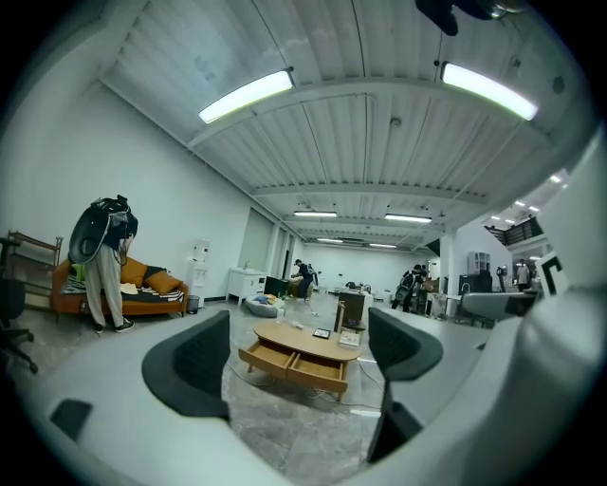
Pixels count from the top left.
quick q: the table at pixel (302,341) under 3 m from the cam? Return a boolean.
true

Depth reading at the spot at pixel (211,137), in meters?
1.83 m

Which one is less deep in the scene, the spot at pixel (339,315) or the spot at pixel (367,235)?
the spot at pixel (339,315)

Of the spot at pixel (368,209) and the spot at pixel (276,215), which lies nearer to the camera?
the spot at pixel (368,209)

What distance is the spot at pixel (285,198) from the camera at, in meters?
3.89 m

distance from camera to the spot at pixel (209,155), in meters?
2.15 m

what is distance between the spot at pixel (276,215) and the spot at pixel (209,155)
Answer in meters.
2.85 m

